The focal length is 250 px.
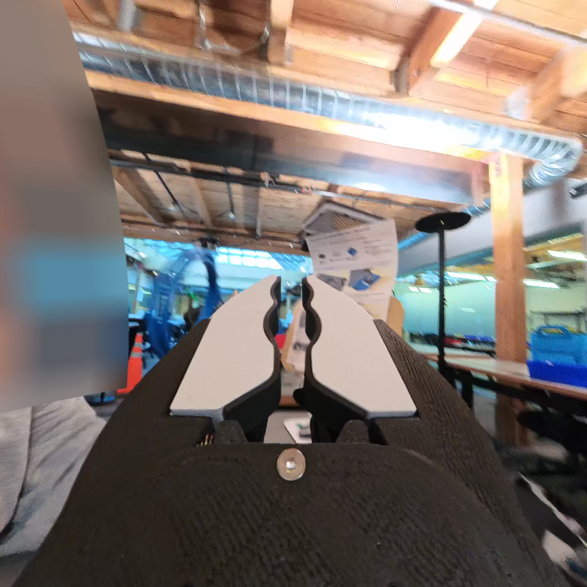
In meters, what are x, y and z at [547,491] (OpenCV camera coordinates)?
(1.514, 1.182, 1.470)

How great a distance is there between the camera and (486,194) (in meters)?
2.848

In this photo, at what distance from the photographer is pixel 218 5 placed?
76.01 inches

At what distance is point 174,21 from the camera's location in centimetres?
203.1

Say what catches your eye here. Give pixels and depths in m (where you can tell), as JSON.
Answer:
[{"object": "printed sheet", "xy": [356, 254], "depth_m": 0.724}, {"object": "wooden post", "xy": [508, 254], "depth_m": 2.433}, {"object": "black stand", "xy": [442, 286], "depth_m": 2.003}, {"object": "orange cone", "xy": [136, 362]}]

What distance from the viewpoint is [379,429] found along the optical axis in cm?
6.1

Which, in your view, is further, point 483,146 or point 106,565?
point 483,146

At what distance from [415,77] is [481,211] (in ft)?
6.772

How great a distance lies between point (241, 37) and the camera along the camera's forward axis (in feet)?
7.005

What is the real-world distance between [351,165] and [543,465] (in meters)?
3.025

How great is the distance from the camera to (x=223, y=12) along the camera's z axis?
6.478ft

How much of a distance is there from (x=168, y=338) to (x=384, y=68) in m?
5.061

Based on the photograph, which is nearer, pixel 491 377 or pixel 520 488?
pixel 520 488

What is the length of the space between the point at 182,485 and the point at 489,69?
359.7 centimetres

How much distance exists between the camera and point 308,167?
8.627ft

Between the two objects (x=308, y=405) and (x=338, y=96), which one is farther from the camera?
(x=338, y=96)

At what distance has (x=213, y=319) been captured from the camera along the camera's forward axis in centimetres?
9.5

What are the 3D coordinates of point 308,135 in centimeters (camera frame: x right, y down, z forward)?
(15.4, -160.9, 250.4)
